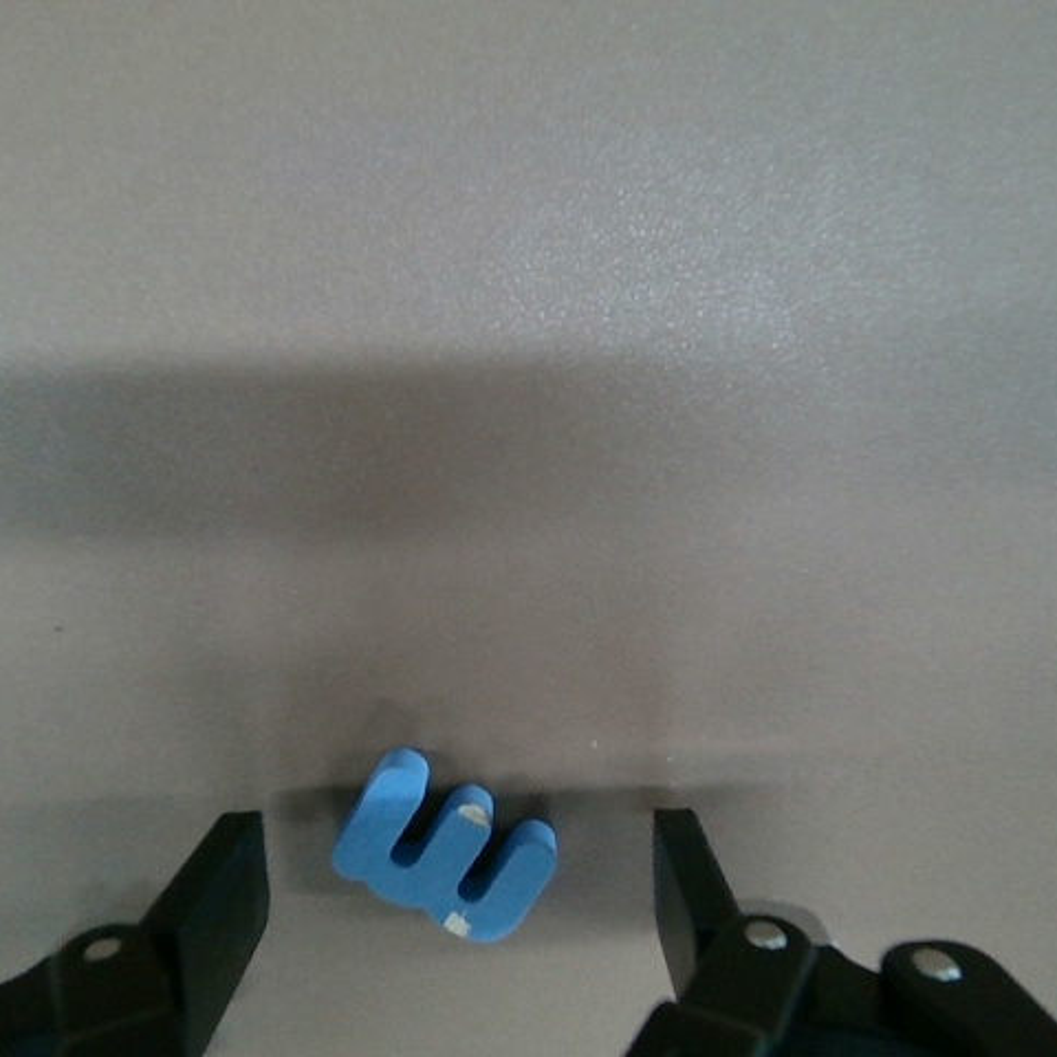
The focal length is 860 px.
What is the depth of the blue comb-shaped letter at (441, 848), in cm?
14.8
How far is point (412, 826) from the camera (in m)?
0.15
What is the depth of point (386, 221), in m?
0.13
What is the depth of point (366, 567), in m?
0.14
